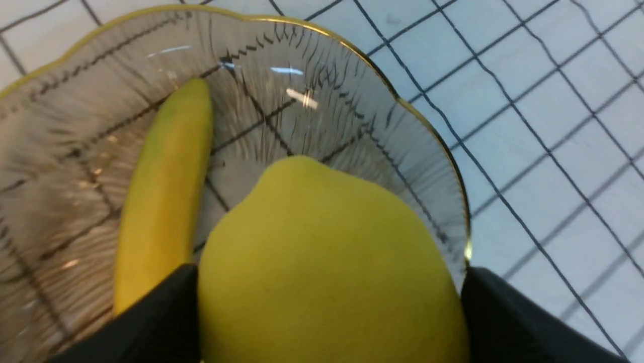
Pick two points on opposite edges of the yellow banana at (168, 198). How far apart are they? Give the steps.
True span ≈ 3.1 cm
Opposite edges: (128, 192), (198, 204)
Apparent span = √((198 − 128)² + (204 − 192)²) = 71 px
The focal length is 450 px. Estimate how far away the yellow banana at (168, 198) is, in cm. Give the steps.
Distance = focal length × true span / apparent span = 450 × 3.1 / 71 = 19.6 cm
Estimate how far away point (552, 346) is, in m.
0.08
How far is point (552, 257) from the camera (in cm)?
28.5
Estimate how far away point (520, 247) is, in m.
0.28
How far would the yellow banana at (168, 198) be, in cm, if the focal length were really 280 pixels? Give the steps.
Distance = focal length × true span / apparent span = 280 × 3.1 / 71 = 12.2 cm
